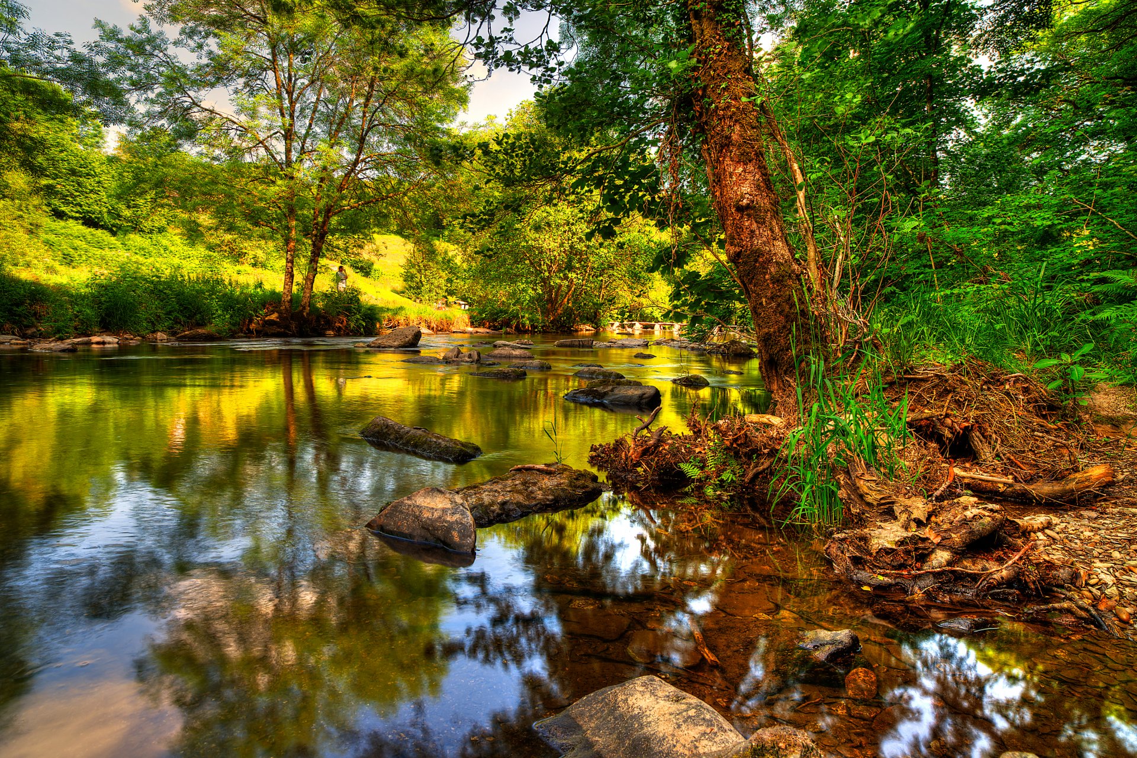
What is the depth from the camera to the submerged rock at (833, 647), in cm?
218.2
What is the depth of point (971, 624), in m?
2.41
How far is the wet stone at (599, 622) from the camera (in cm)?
248.0
